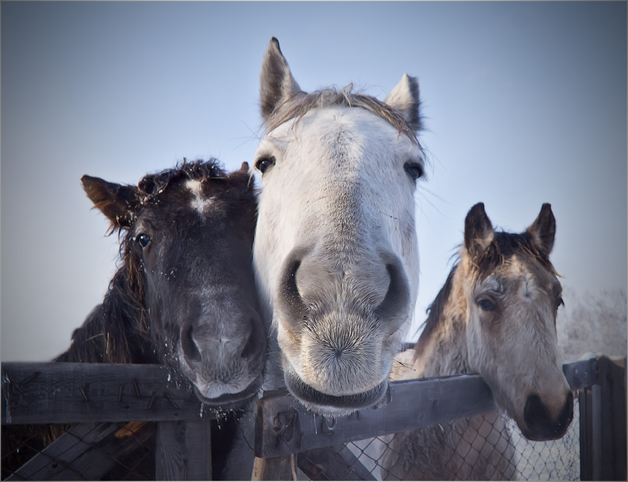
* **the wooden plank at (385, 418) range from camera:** 86 cm
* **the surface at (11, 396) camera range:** 69 cm
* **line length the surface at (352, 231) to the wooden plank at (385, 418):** 47 cm
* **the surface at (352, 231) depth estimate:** 61 cm
